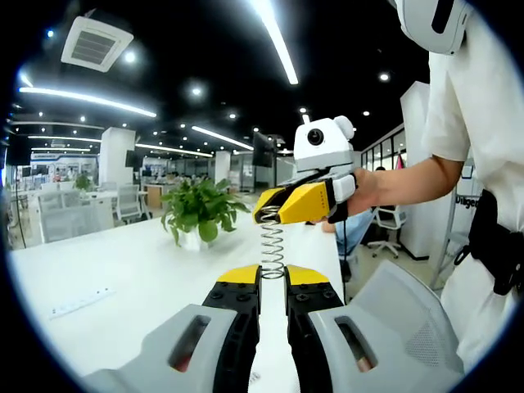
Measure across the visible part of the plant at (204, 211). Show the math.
Physical size ≈ 23.5 cm
Opposite edges: (201, 181), (208, 242)
Size in pixels = √((208 − 201)² + (242 − 181)²) = 61 px
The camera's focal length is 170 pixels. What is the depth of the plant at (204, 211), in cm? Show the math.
Distance from the camera = focal length × physical size ÷ size in pixels = 170 × 23.5 ÷ 61 = 65.5 cm
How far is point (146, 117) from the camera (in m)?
3.77
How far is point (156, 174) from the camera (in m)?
5.38
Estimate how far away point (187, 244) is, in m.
0.66
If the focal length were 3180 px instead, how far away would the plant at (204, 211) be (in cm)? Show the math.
Distance from the camera = focal length × physical size ÷ size in pixels = 3180 × 23.5 ÷ 61 = 1225.1 cm
